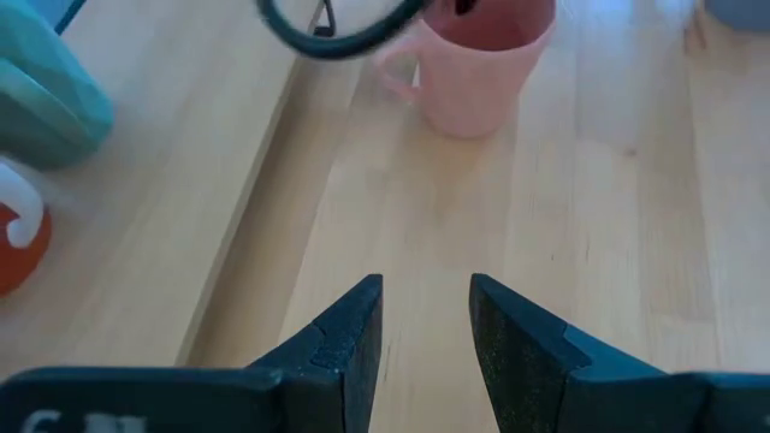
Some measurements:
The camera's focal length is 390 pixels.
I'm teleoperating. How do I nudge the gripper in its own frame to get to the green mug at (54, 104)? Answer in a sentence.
It's 18.9cm left, 4.3cm up and 11.8cm forward in the gripper's frame.

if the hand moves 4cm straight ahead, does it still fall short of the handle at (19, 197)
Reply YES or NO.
YES.

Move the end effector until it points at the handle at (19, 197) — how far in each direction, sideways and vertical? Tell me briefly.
18.2cm left and 0.4cm up.

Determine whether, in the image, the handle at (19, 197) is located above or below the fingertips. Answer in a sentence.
In the image, the handle at (19, 197) is above the fingertips.

